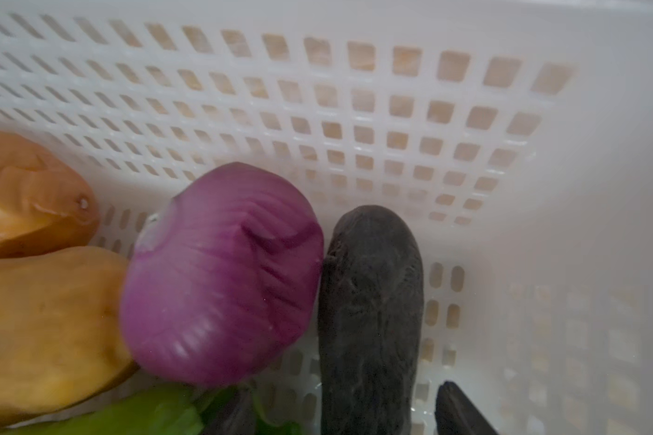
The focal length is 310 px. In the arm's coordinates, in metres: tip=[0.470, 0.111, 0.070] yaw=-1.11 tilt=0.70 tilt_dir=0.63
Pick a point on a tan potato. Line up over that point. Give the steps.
Tan potato: pixel (17, 345)
Going straight down, the gripper lands at: (345, 390)
Offset right in the image ≈ -0.104 m
Offset up in the image ≈ 0.015 m
Image right, in the arm's axes = (cos(yaw), sin(yaw)) = (cos(-1.11), sin(-1.11)) = (0.445, -0.896)
Image up, in the arm's axes = (-sin(yaw), cos(yaw)) = (0.896, 0.445)
Move = offset right * image right + offset up * image up = -0.104 * (0.445, -0.896) + 0.015 * (0.896, 0.445) = (-0.033, 0.100) m
New position = tip + move = (0.470, 0.111) + (-0.033, 0.100) = (0.437, 0.211) m
Length of the move = sqrt((-0.033)^2 + 0.100^2) = 0.105 m
Lined up to begin with (within 0.02 m)? 0.105 >= 0.02, so no
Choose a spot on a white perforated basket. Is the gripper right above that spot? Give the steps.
White perforated basket: pixel (560, 105)
Going straight down, the gripper lands at: (345, 390)
Offset right in the image ≈ 0.058 m
Offset up in the image ≈ 0.072 m
Image right, in the arm's axes = (cos(yaw), sin(yaw)) = (cos(-1.11), sin(-1.11)) = (0.445, -0.896)
Image up, in the arm's axes = (-sin(yaw), cos(yaw)) = (0.896, 0.445)
Move = offset right * image right + offset up * image up = 0.058 * (0.445, -0.896) + 0.072 * (0.896, 0.445) = (0.090, -0.020) m
New position = tip + move = (0.470, 0.111) + (0.090, -0.020) = (0.560, 0.091) m
Length of the move = sqrt(0.090^2 + (-0.020)^2) = 0.092 m
Lined up (within 0.02 m)? 0.092 >= 0.02, so no
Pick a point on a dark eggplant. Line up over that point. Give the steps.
Dark eggplant: pixel (371, 281)
Going straight down, the gripper lands at: (345, 390)
Offset right in the image ≈ 0.010 m
Offset up in the image ≈ 0.033 m
Image right, in the arm's axes = (cos(yaw), sin(yaw)) = (cos(-1.11), sin(-1.11)) = (0.445, -0.896)
Image up, in the arm's axes = (-sin(yaw), cos(yaw)) = (0.896, 0.445)
Move = offset right * image right + offset up * image up = 0.010 * (0.445, -0.896) + 0.033 * (0.896, 0.445) = (0.034, 0.006) m
New position = tip + move = (0.470, 0.111) + (0.034, 0.006) = (0.504, 0.117) m
Length of the move = sqrt(0.034^2 + 0.006^2) = 0.035 m
Lined up to begin with (within 0.02 m)? 0.035 >= 0.02, so no
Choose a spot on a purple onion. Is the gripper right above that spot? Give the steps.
Purple onion: pixel (219, 295)
Going straight down, the gripper lands at: (345, 390)
Offset right in the image ≈ -0.031 m
Offset up in the image ≈ 0.029 m
Image right, in the arm's axes = (cos(yaw), sin(yaw)) = (cos(-1.11), sin(-1.11)) = (0.445, -0.896)
Image up, in the arm's axes = (-sin(yaw), cos(yaw)) = (0.896, 0.445)
Move = offset right * image right + offset up * image up = -0.031 * (0.445, -0.896) + 0.029 * (0.896, 0.445) = (0.012, 0.041) m
New position = tip + move = (0.470, 0.111) + (0.012, 0.041) = (0.482, 0.152) m
Length of the move = sqrt(0.012^2 + 0.041^2) = 0.043 m
Lined up (within 0.02 m)? 0.043 >= 0.02, so no
